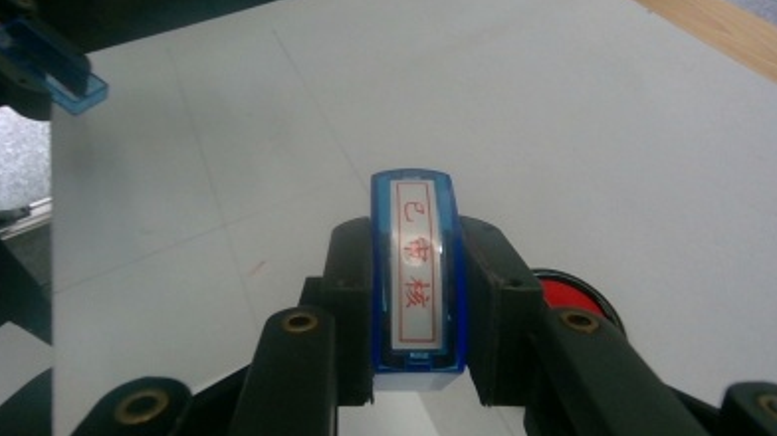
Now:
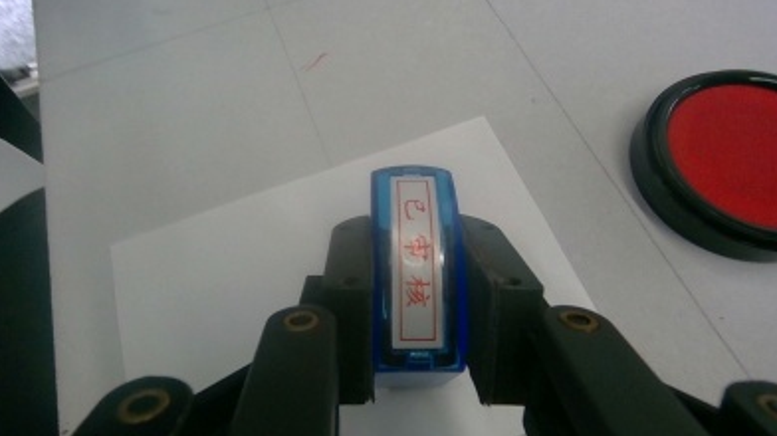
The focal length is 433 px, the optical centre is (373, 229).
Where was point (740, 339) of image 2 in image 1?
out of view
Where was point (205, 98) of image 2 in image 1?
[175, 303]
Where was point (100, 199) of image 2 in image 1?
[94, 392]
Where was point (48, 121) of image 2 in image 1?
[57, 329]
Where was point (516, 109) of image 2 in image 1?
hidden
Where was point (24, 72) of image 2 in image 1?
[25, 211]
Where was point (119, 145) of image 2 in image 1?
[111, 346]
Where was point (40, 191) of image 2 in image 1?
[45, 374]
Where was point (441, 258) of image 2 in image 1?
moved
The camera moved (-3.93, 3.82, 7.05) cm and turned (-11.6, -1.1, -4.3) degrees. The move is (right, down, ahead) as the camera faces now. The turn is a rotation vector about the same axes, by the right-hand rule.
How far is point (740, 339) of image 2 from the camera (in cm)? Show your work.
In image 1: out of view, so can't triangulate
Estimated depth ≈ 12.9 cm
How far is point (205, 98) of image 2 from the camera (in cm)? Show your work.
In image 1: (175, 303)
Lens distortion: small
Corrected for the turn = (175, 303) rotated by (11.6, 1.1, 4.3) degrees = (185, 200)
Shift in y = 200 − 98 = 102 px
Pixels from centre = 200 − 229 = -29 px
Depth = (focal length × move down − pixels from centre × move ahead) / shift = (433 × 3.82 − (-29) × 7.05) / 102 = (1654.06 − (-204.45)) / 102 = 1858.51 / 102 = 18.2 cm
